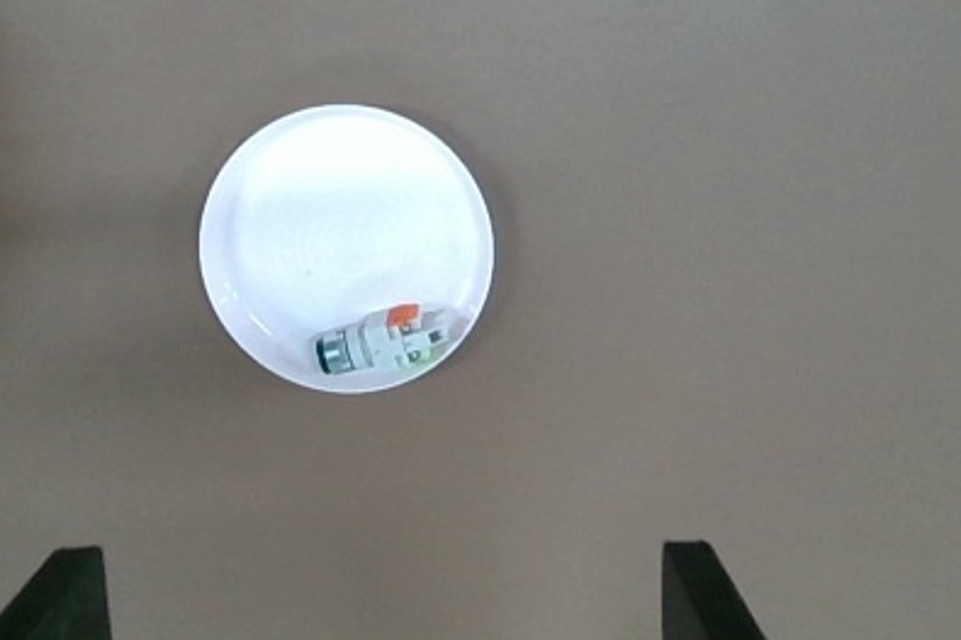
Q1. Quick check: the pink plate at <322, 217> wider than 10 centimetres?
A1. Yes

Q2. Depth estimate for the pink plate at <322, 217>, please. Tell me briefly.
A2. Roughly 59.8 centimetres.

